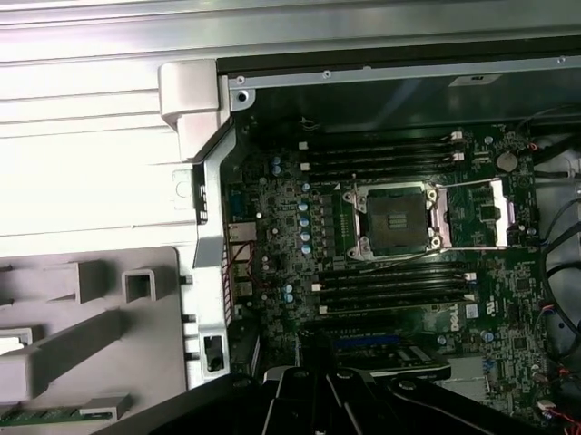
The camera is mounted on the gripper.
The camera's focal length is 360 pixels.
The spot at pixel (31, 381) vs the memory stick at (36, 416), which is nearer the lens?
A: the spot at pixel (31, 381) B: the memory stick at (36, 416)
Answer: A
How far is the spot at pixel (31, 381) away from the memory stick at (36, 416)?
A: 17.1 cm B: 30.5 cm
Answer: A
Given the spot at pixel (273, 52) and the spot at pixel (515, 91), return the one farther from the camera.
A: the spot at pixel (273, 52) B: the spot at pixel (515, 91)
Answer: A
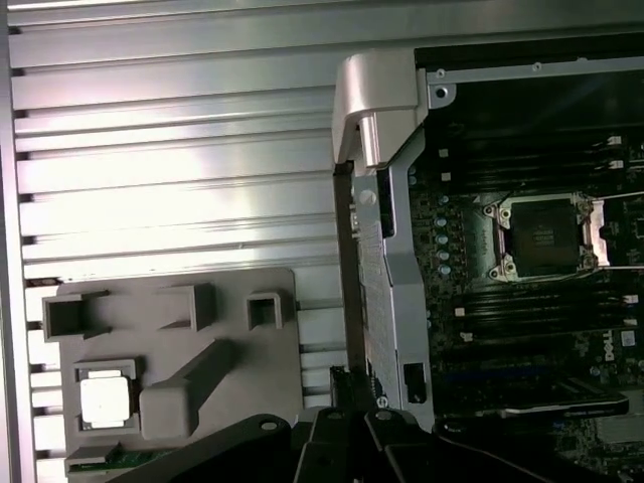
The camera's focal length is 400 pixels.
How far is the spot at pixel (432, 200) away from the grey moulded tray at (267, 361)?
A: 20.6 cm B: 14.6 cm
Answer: A
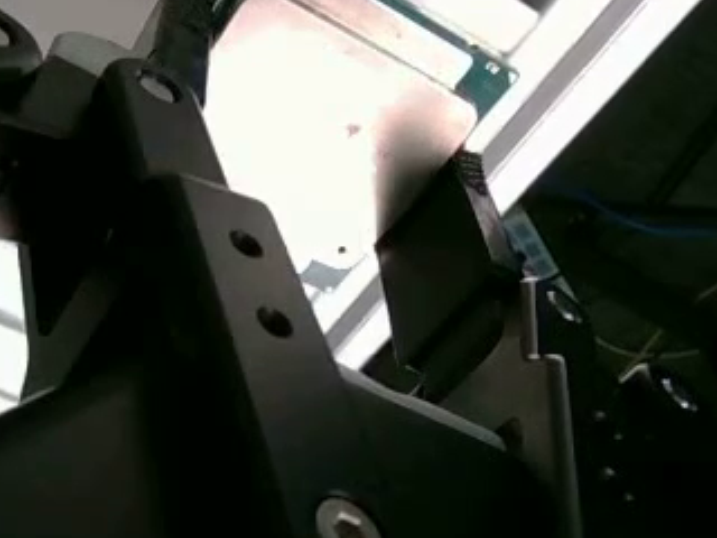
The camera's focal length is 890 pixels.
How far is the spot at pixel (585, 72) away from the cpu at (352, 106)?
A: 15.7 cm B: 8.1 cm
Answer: A
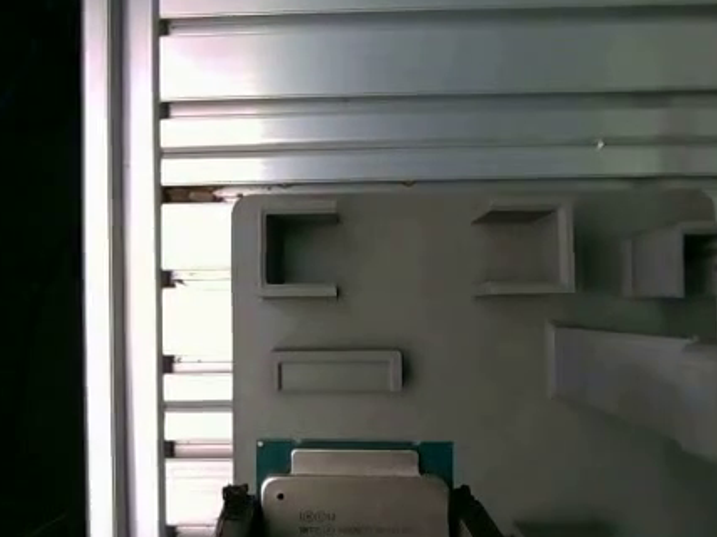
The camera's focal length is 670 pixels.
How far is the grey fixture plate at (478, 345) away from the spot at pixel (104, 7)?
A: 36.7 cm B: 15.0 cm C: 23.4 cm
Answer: C
